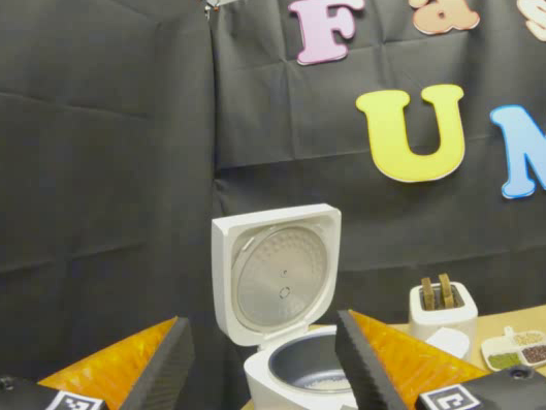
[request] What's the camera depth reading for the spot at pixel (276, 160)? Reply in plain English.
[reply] The distance from the camera to the spot at pixel (276, 160) comes out to 109.7 cm.
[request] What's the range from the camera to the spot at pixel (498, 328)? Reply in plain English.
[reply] In camera coordinates, the spot at pixel (498, 328) has a depth of 63.7 cm.
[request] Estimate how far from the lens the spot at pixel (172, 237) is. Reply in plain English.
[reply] The camera is separated from the spot at pixel (172, 237) by 98.7 cm.
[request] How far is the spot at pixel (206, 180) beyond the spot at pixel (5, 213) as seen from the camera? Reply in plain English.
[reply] The range offset of the spot at pixel (206, 180) beyond the spot at pixel (5, 213) is 64.3 cm.
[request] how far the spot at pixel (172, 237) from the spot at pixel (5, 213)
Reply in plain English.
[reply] distance from the spot at pixel (172, 237) to the spot at pixel (5, 213) is roughly 53.2 cm
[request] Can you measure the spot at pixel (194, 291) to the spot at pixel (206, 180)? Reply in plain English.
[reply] The segment joining the spot at pixel (194, 291) and the spot at pixel (206, 180) has a length of 44.9 cm.
